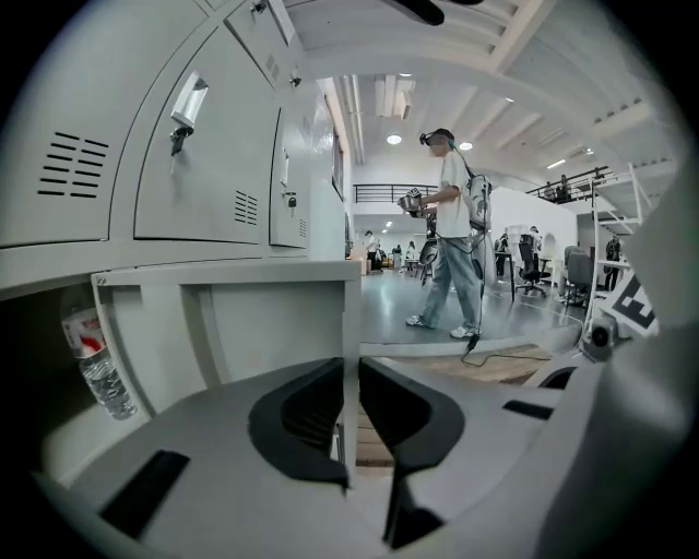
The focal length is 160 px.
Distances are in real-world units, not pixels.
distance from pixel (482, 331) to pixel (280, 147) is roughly 205.4 cm
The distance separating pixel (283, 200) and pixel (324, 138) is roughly 75.2 cm.
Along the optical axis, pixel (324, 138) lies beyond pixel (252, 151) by 53.2 cm.
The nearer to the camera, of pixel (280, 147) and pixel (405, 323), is pixel (280, 147).
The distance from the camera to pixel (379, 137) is 465.9 cm.
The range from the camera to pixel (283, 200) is 40.1 cm.
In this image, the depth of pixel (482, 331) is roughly 138.3 cm.
